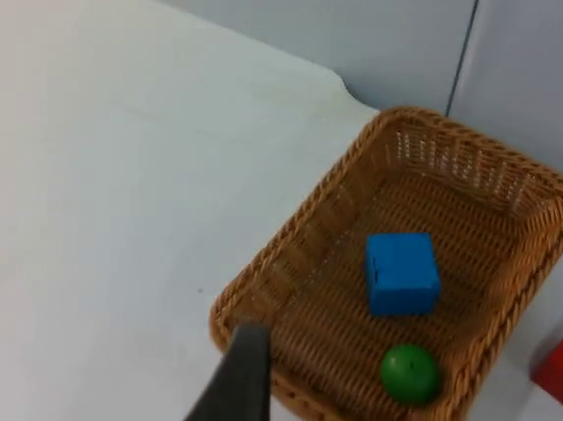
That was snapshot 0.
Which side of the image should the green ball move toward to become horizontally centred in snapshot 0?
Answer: left
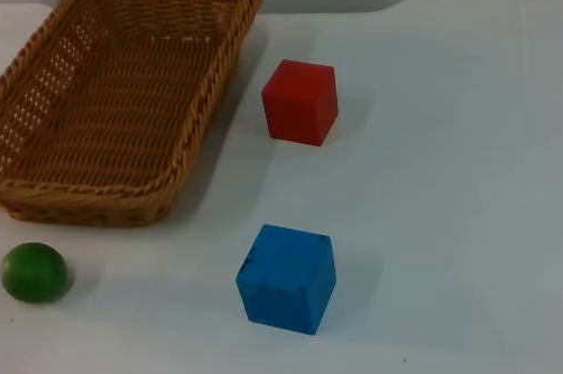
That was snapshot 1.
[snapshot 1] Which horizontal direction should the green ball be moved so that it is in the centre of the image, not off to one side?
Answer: right
